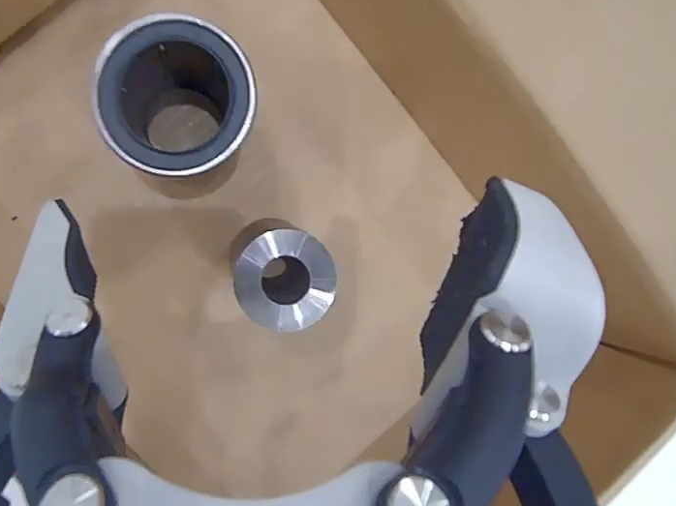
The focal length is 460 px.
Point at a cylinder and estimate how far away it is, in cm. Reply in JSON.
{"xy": [171, 82], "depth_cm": 17.6}
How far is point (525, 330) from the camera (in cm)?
7.8
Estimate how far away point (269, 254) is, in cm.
16.1
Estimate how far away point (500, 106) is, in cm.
15.9
